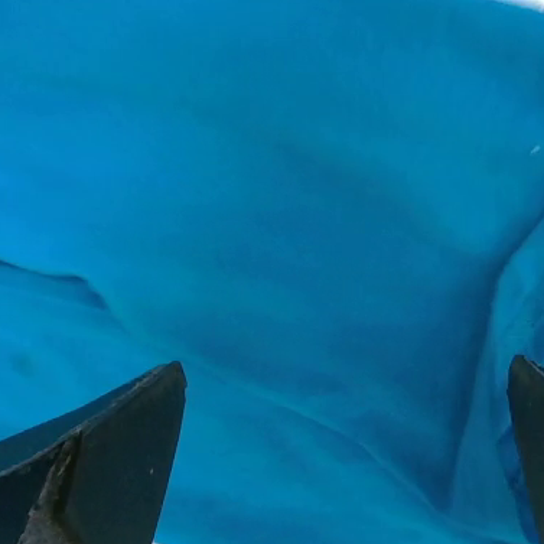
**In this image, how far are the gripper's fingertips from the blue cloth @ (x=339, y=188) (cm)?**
5.5 cm

